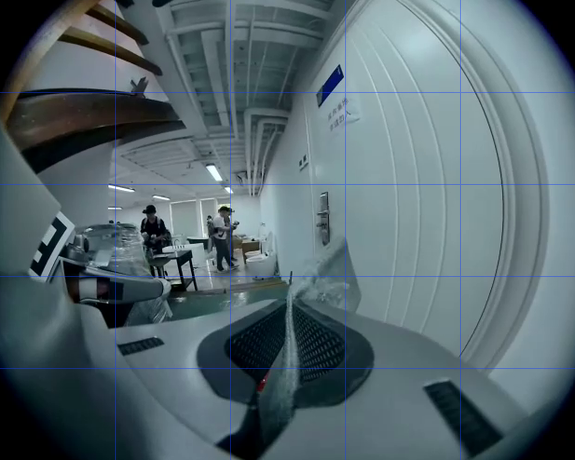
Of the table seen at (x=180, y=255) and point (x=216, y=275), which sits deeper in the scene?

Point (x=216, y=275)

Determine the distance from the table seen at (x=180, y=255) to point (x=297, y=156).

215 centimeters

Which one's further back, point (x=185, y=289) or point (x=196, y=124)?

Point (x=185, y=289)

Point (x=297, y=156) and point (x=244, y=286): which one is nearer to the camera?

Point (x=297, y=156)

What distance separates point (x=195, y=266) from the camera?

385 centimeters

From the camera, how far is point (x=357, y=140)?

52 centimeters

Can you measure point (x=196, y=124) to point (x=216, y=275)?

315 centimeters

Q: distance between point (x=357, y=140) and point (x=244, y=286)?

251 centimeters

